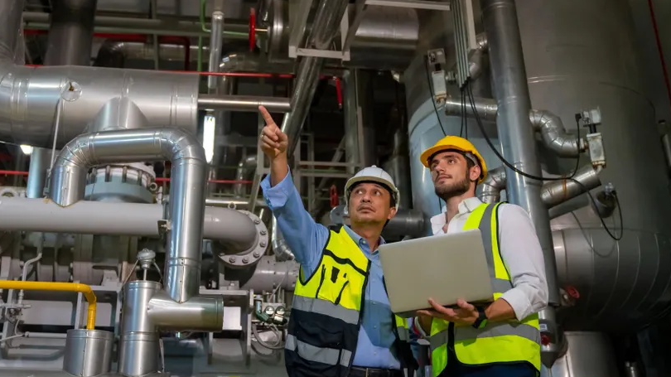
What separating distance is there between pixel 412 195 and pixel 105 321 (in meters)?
3.24

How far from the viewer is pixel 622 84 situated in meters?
4.78

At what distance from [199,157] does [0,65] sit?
5.24ft

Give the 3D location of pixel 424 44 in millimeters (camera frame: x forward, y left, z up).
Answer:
(5393, -726, 1190)

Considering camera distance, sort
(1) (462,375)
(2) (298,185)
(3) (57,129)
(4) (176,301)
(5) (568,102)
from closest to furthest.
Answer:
(1) (462,375)
(4) (176,301)
(3) (57,129)
(5) (568,102)
(2) (298,185)

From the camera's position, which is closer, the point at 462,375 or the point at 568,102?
the point at 462,375

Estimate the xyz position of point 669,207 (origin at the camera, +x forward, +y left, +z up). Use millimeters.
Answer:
(4653, -2304, -134)

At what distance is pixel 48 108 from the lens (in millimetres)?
3825

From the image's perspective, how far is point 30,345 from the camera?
3.22 m

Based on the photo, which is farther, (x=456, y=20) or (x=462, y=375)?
(x=456, y=20)

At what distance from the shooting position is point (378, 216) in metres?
2.41

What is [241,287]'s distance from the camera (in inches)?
150

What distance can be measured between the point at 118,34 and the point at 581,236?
4956mm

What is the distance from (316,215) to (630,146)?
430 centimetres

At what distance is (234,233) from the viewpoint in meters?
3.53

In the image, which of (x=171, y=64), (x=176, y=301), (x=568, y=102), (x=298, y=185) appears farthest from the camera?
(x=171, y=64)

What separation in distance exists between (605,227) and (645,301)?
0.57 metres

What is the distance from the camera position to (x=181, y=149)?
11.0ft

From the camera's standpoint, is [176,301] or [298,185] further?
[298,185]

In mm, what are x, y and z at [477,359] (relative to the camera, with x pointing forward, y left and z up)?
(2023, -437, -530)

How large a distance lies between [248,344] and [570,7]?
345cm

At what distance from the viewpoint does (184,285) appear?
301 centimetres

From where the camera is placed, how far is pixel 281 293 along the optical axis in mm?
3900
